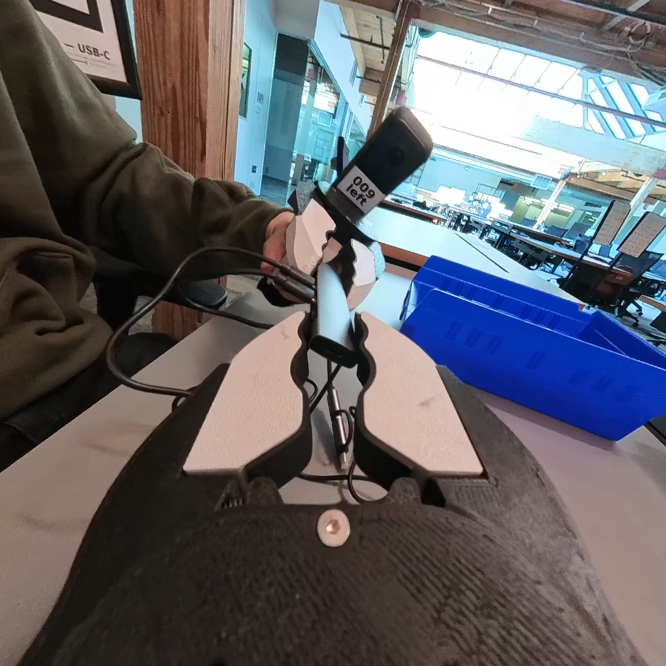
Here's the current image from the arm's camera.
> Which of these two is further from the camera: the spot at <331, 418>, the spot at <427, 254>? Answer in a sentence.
The spot at <427, 254> lies farther out.
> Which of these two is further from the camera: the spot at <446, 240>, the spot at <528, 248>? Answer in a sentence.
The spot at <528, 248> lies farther out.
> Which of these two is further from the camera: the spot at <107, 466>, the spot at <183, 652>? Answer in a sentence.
The spot at <107, 466> lies farther out.
